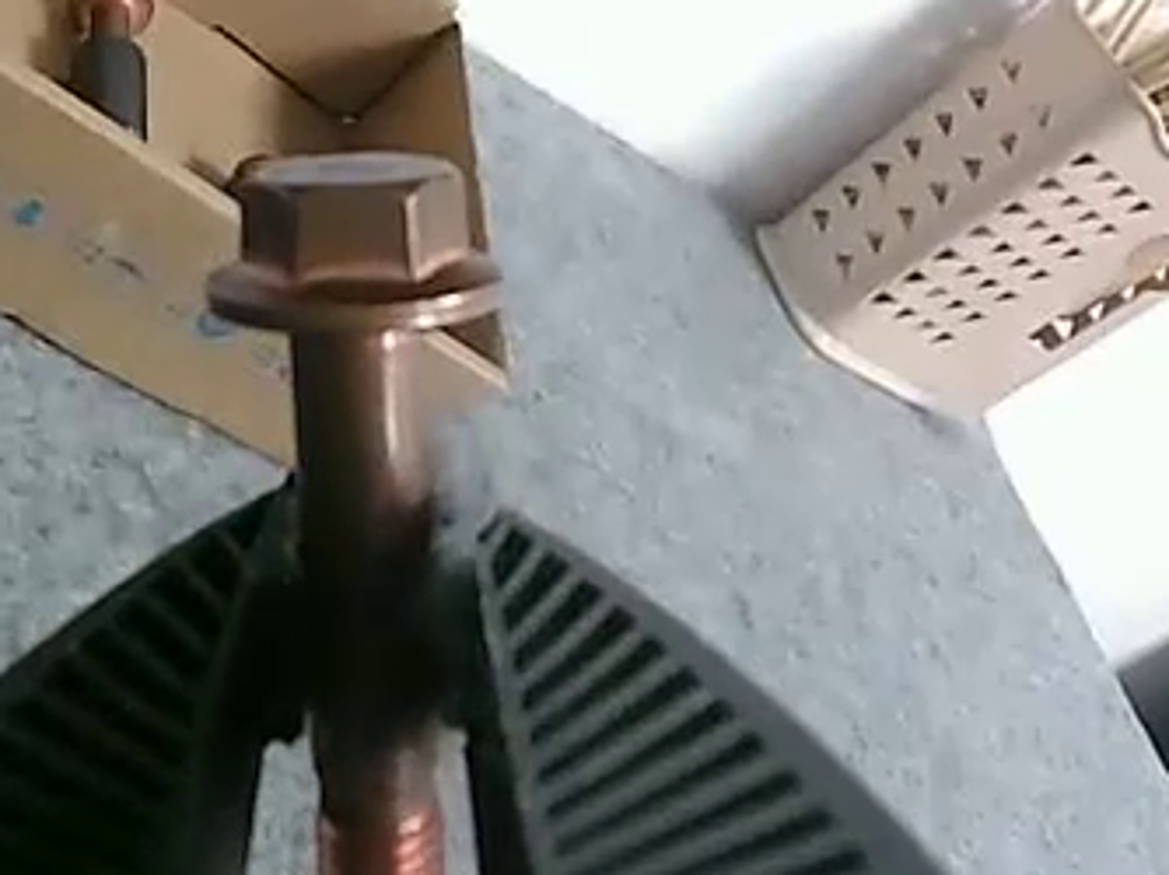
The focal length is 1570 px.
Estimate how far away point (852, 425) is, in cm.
61.8
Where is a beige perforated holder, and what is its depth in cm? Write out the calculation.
Position in the image: (1030, 208)
Endpoints: (851, 368), (1158, 113)
Size in pixels = sqrt((1158 - 851)**2 + (368 - 113)**2) = 399 px
Real size ~ 15.4 cm
Depth = focal length * real size / size in pixels = 1570 * 15.4 / 399 = 60.6 cm
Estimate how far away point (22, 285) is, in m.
0.303
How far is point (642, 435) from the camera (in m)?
0.480
